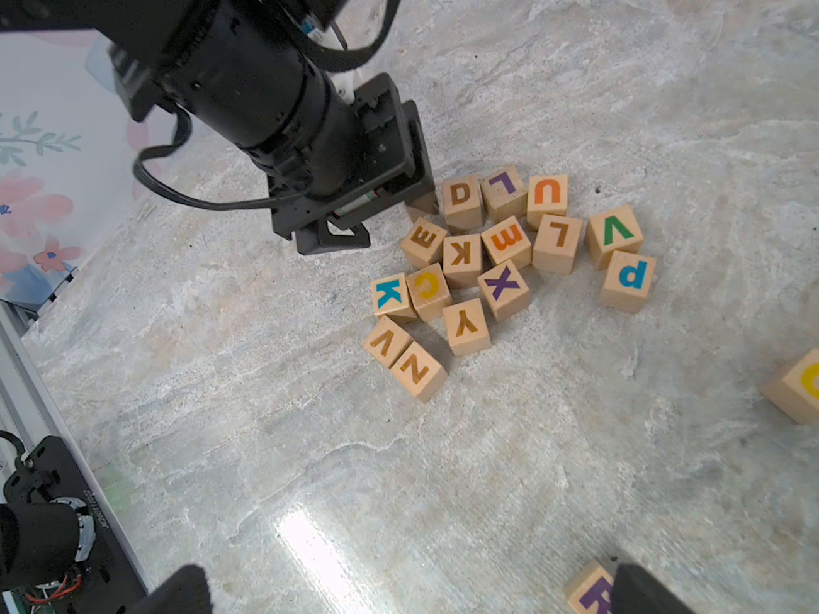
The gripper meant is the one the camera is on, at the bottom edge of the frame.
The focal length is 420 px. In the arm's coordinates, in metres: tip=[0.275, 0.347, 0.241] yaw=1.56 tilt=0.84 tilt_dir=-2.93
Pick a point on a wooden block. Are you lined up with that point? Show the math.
Wooden block: pixel (811, 386)
Spot straight below the gripper: (496, 536)
Offset right in the picture ≈ 0.194 m
Offset up in the picture ≈ 0.082 m
Picture right, in the arm's axes = (cos(yaw), sin(yaw)) = (cos(1.56), sin(1.56)) = (0.011, 1.000)
Picture up, in the arm's axes = (-sin(yaw), cos(yaw)) = (-1.000, 0.011)
Move = offset right × picture right + offset up × picture up = 0.194 × (0.011, 1.000) + 0.082 × (-1.000, 0.011) = (-0.080, 0.195) m
Goal = tip + move = (0.275, 0.347) + (-0.080, 0.195) = (0.195, 0.542) m
Distance to move = √((-0.080)² + 0.195²) = 0.211 m
Lined up (within 0.02 m)? 0.211 ≥ 0.02, so no
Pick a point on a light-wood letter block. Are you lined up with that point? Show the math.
Light-wood letter block: pixel (559, 234)
Spot straight below the gripper: (496, 536)
Offset right in the picture ≈ 0.062 m
Offset up in the picture ≈ 0.199 m
Picture right, in the arm's axes = (cos(yaw), sin(yaw)) = (cos(1.56), sin(1.56)) = (0.011, 1.000)
Picture up, in the arm's axes = (-sin(yaw), cos(yaw)) = (-1.000, 0.011)
Move = offset right × picture right + offset up × picture up = 0.062 × (0.011, 1.000) + 0.199 × (-1.000, 0.011) = (-0.198, 0.064) m
Goal = tip + move = (0.275, 0.347) + (-0.198, 0.064) = (0.077, 0.411) m
Distance to move = √((-0.198)² + 0.064²) = 0.208 m
Lined up (within 0.02 m)? 0.208 ≥ 0.02, so no
